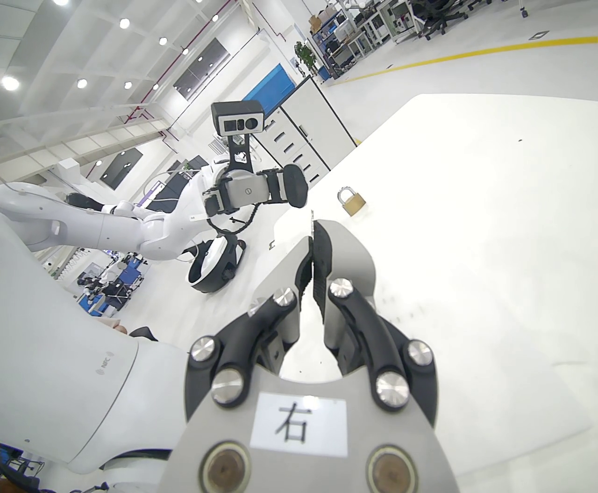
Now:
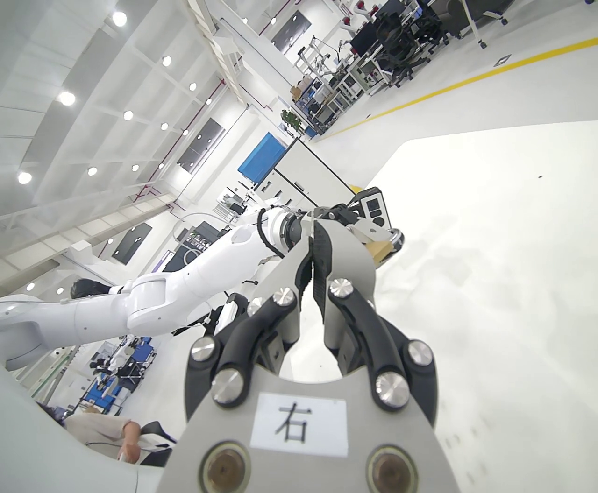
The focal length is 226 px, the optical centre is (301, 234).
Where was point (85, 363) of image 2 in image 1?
[72, 280]
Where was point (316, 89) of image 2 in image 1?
[338, 24]
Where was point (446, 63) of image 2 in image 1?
[483, 24]
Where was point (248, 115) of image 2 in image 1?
[258, 41]
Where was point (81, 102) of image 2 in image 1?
[74, 3]
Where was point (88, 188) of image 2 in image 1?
[77, 103]
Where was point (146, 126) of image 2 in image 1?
[143, 39]
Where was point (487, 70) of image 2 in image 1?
[522, 42]
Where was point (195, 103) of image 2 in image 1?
[200, 18]
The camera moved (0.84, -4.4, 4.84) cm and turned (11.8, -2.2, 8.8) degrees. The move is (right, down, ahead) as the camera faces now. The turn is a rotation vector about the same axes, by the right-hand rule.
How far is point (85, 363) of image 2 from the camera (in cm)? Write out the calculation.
In image 1: (72, 280)
Lens distortion: too large to triangulate
Depth by eye ~ 356.8 cm
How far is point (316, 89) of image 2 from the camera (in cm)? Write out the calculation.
In image 1: (338, 24)
Lens distortion: too large to triangulate
Depth by eye ~ 487.8 cm
